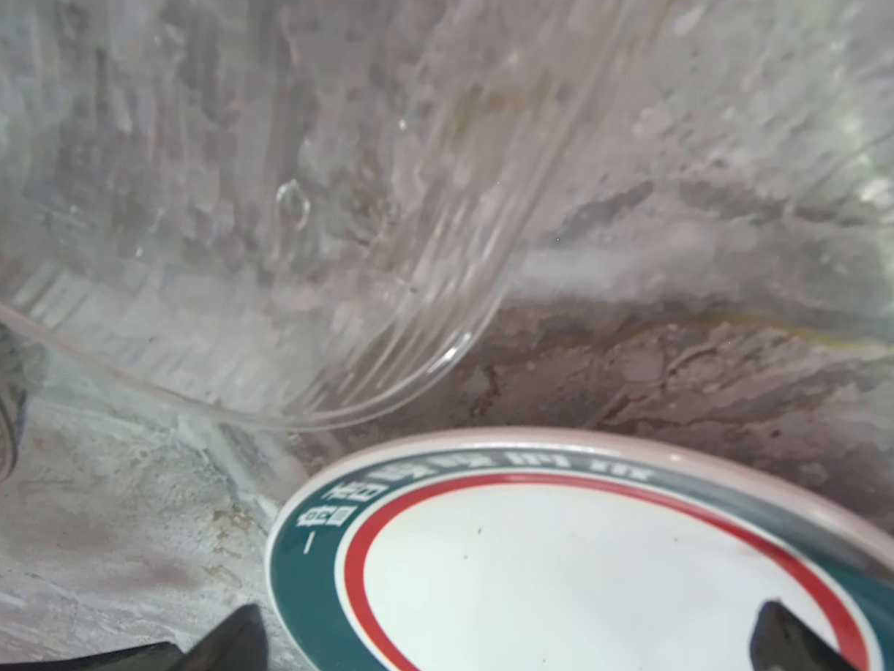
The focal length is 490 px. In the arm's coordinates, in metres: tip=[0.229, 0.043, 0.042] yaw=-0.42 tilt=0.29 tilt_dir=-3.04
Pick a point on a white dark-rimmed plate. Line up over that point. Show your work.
White dark-rimmed plate: at (524, 585)
Going straight down, the gripper lands at: (529, 513)
Gap right in the image ≈ 0.000 m
Gap up in the image ≈ -0.031 m
Image right, in the arm's axes = (cos(yaw), sin(yaw)) = (cos(-0.42), sin(-0.42)) = (0.913, -0.408)
Image up, in the arm's axes = (-sin(yaw), cos(yaw)) = (0.408, 0.913)
Move = gap right × image right + gap up × image up = 0.000 × (0.913, -0.408) + (-0.031) × (0.408, 0.913) = (-0.013, -0.028) m
New position = tip + move = (0.229, 0.043) + (-0.013, -0.028) = (0.216, 0.015) m
Length of the move = √((-0.013)² + (-0.028)²) = 0.031 m
Lined up to begin with (within 0.02 m)? 0.031 ≥ 0.02, so no
